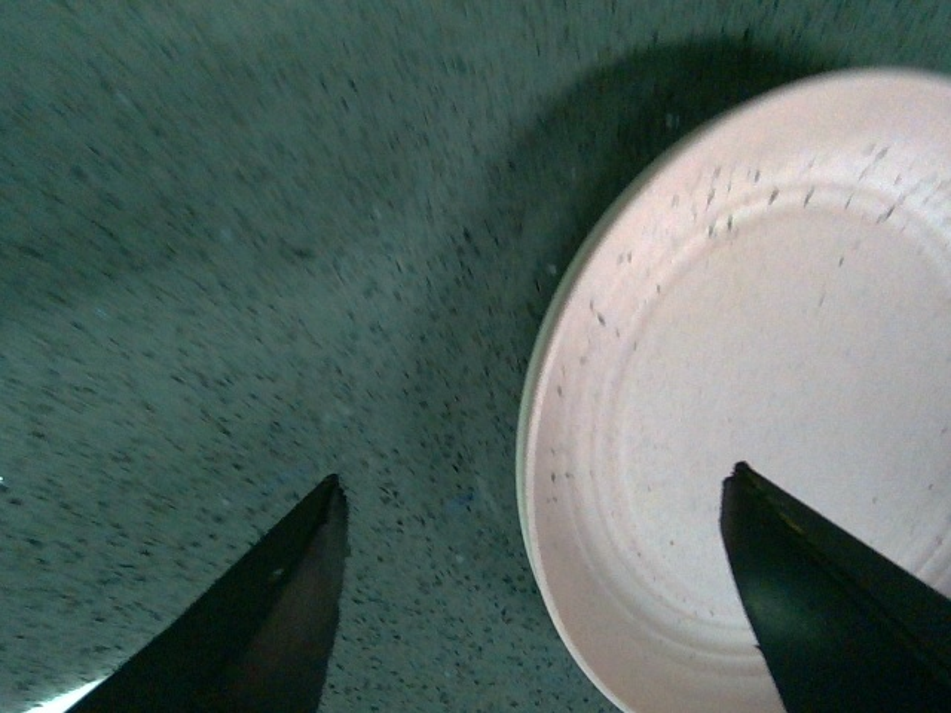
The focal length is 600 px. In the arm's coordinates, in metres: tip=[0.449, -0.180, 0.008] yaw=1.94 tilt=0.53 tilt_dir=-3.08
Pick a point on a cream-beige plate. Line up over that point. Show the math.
Cream-beige plate: pixel (751, 312)
Where the gripper would land: (445, 422)
Gap right in the picture ≈ 0.106 m
Gap up in the picture ≈ 0.041 m
Picture right, in the arm's axes = (cos(yaw), sin(yaw)) = (cos(1.94), sin(1.94)) = (-0.361, 0.933)
Picture up, in the arm's axes = (-sin(yaw), cos(yaw)) = (-0.933, -0.361)
Move = gap right × picture right + gap up × picture up = 0.106 × (-0.361, 0.933) + 0.041 × (-0.933, -0.361) = (-0.077, 0.084) m
Target = tip + move = (0.449, -0.180) + (-0.077, 0.084) = (0.372, -0.096) m
Length of the move = √((-0.077)² + 0.084²) = 0.114 m
Lined up before the move (within 0.02 m)? 0.114 ≥ 0.02, so no
